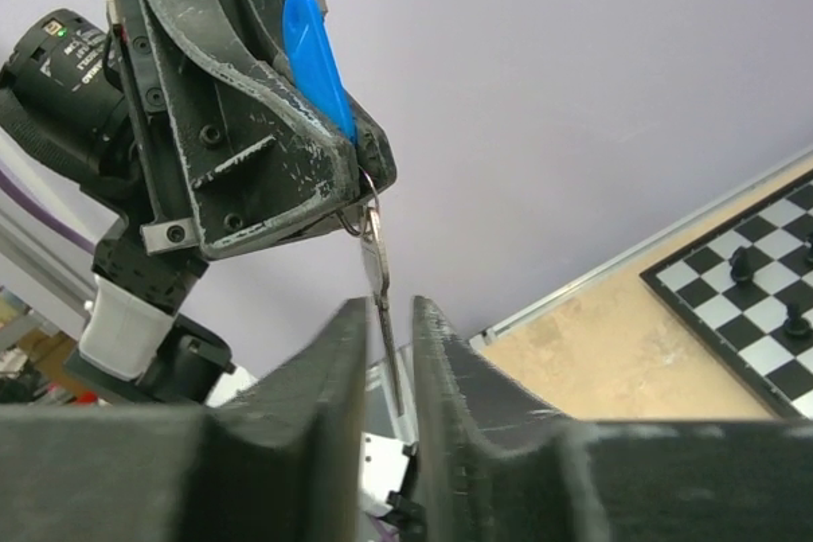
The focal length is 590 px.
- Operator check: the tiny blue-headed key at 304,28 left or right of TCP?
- It's left for the tiny blue-headed key at 304,28.
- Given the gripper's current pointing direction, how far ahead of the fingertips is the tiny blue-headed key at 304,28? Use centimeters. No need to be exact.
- Looks like 5 cm.
